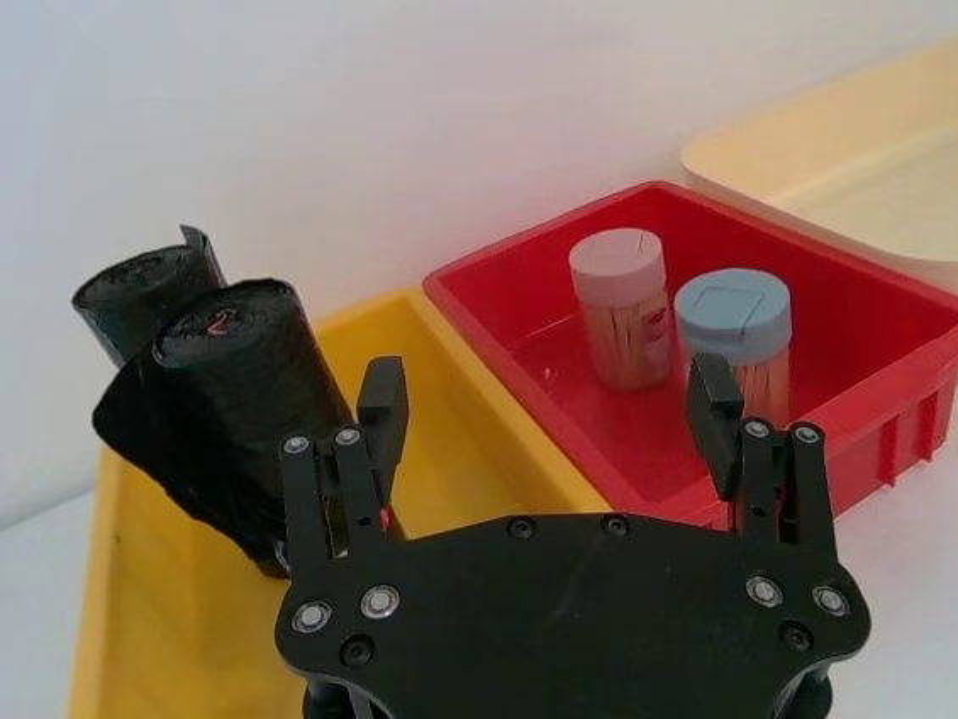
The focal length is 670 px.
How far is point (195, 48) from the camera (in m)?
0.35
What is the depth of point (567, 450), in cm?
27.3
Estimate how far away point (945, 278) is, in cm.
31.8
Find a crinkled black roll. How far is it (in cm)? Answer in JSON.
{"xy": [144, 289], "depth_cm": 23.7}
